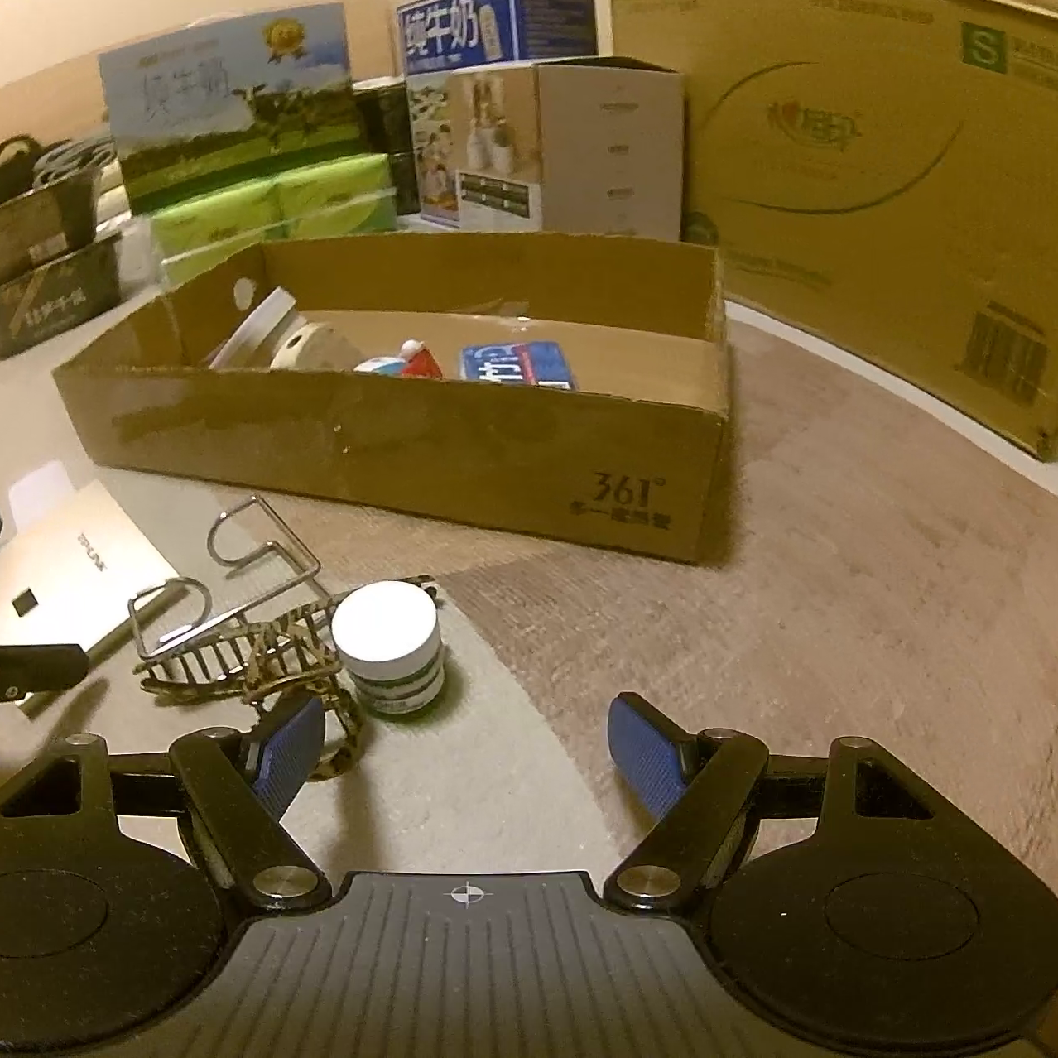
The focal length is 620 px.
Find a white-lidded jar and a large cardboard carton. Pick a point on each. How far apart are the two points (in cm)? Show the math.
White-lidded jar: pixel (390, 645), depth: about 16.9 cm
Large cardboard carton: pixel (882, 189), depth: about 26.8 cm
Offset in the image plane: about 37.4 cm
Depth offset = 26.8 - 16.9 = 9.9 cm
Straight-line distance = sqrt(offset in the image plane^2 + depth offset^2) = sqrt(37.4^2 + 9.9^2) = 38.7 cm
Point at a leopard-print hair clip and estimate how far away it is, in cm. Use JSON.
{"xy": [270, 661], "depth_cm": 18.4}
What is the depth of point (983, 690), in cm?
16.2
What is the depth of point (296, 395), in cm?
22.9
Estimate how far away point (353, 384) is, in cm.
21.7
